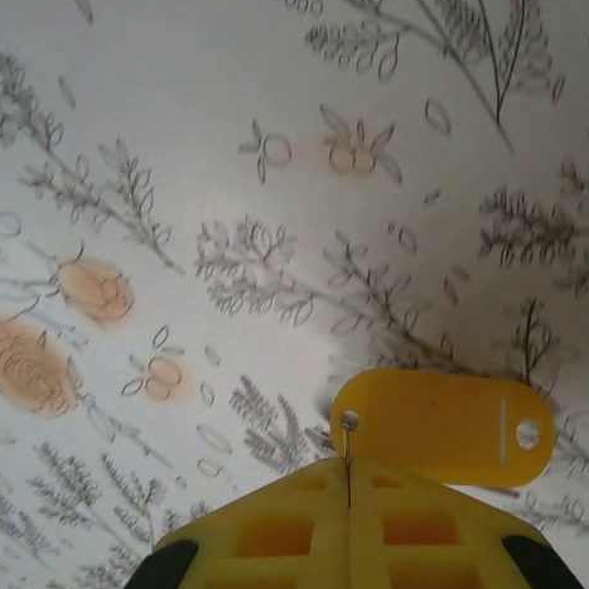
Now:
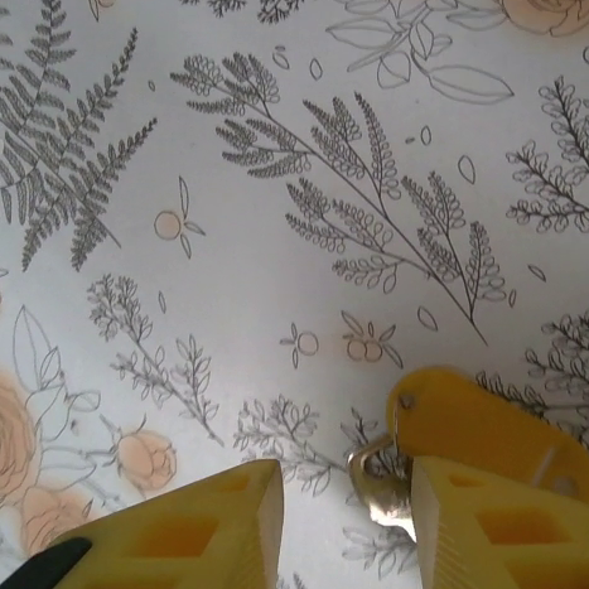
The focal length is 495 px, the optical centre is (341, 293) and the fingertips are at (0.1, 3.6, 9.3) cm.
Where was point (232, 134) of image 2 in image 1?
out of view
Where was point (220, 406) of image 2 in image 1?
[172, 230]
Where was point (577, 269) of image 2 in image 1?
out of view
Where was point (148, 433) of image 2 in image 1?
[90, 261]
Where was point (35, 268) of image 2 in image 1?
out of view
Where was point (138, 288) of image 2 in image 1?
[26, 70]
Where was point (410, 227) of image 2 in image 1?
out of view
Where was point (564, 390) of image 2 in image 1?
out of view
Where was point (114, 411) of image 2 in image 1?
[41, 237]
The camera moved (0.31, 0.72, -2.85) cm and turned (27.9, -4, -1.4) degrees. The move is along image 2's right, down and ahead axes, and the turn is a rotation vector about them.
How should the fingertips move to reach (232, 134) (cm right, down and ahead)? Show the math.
Same point in image 1: out of view, so can't triangulate
Depth by eye ≈ 13.3 cm
Right of the camera = (x − centre x) × depth / focal length = (232 − 341) × 13.3 / 495 = -2.9 cm
Down from the camera = (y − centre y) × depth / focal length = (134 − 293) × 13.3 / 495 = -4.3 cm
Offset = (right, down, depth) − fingertips = (-2.9, -4.3, 13.3) − (0.1, 3.6, 9.3) = (-3.0, -7.9, 4.0) cm
If I closed now, would that point be between the fingertips? no
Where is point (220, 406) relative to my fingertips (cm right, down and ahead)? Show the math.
Same point in image 1: (172, 230)
Lens distortion: small
Corrected for the turn = (172, 230) rotated by (-27.9, 4, 1.4) degrees = (200, 474)
Disparity in y = 474 − 406 = 68 px
Pixels from centre = 474 − 293 = 181 px
Depth = (focal length × move down − pixels from centre × move ahead) / disparity = (495 × 0.72 − 181 × (-2.85)) / 68 = (356.4 − (-515.85)) / 68 = 872.25 / 68 = 12.8 cm
Right of the camera = (x − centre x) × depth / focal length = (220 − 341) × 12.8 / 495 = -3.1 cm
Down from the camera = (y − centre y) × depth / focal length = (406 − 293) × 12.8 / 495 = 2.9 cm
Offset = (right, down, depth) − fingertips = (-3.1, 2.9, 12.8) − (0.1, 3.6, 9.3) = (-3.2, -0.7, 3.5) cm
If I closed now, would that point be between the fingertips? no
